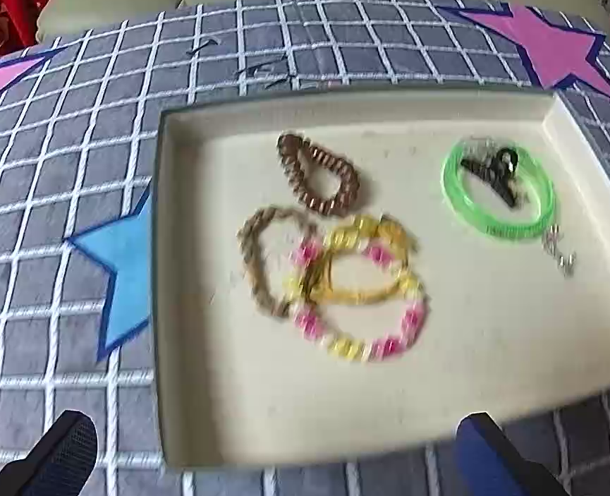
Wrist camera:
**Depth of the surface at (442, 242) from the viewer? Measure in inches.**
roughly 9.6in

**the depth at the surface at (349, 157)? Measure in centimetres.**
roughly 27.4cm

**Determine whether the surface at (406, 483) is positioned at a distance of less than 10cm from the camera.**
no

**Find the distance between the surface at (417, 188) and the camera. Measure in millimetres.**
roughly 263mm

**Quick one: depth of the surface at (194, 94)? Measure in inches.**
roughly 12.2in

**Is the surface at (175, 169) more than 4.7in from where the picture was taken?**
yes

